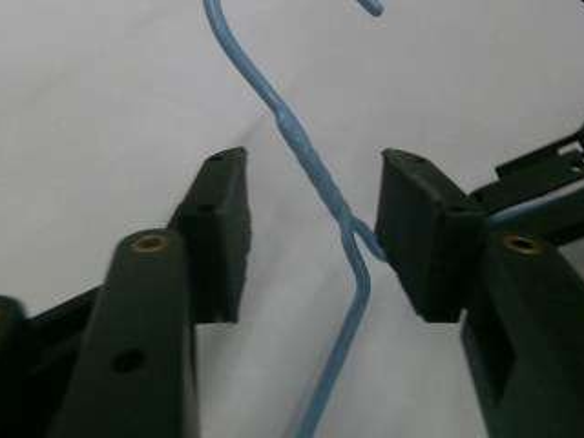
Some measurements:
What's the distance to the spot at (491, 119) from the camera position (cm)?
22.3 cm
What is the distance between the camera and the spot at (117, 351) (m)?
0.055 m
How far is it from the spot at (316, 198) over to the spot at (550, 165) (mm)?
85 mm
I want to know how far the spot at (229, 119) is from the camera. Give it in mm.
173 mm
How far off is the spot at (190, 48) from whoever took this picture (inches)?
7.2 in
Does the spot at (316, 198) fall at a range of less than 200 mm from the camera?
yes
